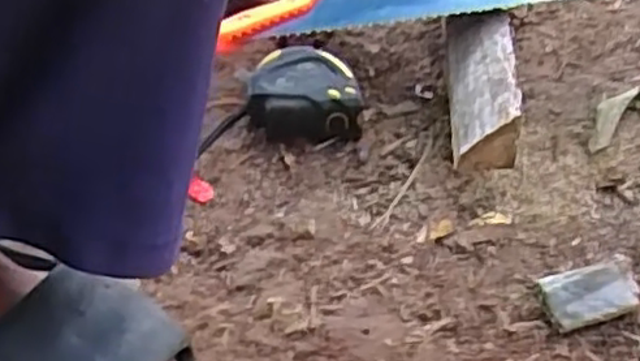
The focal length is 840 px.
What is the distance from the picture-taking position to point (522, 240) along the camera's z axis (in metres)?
0.541

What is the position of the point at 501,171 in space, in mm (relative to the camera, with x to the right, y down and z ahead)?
(127, -6, 579)

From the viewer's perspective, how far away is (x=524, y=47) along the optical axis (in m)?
0.670

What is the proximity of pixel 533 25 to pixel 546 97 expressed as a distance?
0.096 metres

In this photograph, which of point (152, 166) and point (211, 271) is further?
point (211, 271)

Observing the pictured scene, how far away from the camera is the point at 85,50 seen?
12.58 inches

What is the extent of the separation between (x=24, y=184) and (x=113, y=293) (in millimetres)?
111

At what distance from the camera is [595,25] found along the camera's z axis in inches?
27.49

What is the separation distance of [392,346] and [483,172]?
0.520 feet

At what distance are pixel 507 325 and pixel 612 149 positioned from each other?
17.7 cm

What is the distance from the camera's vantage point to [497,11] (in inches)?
23.71

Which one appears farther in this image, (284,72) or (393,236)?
(284,72)

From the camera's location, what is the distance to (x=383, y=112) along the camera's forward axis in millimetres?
633

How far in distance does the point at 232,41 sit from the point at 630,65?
31.5 centimetres

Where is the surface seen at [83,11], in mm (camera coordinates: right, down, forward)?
(-85, -61, 308)

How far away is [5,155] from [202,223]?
215 mm

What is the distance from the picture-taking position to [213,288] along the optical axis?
1.705 feet

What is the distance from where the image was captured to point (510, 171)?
0.575 metres

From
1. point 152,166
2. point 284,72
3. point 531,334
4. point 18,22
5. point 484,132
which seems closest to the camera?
point 18,22

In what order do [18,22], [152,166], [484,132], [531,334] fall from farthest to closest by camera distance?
1. [484,132]
2. [531,334]
3. [152,166]
4. [18,22]

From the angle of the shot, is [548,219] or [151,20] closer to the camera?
[151,20]

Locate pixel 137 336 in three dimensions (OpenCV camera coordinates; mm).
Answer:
(-96, 82, 441)

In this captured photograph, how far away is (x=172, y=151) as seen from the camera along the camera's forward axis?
1.177 feet
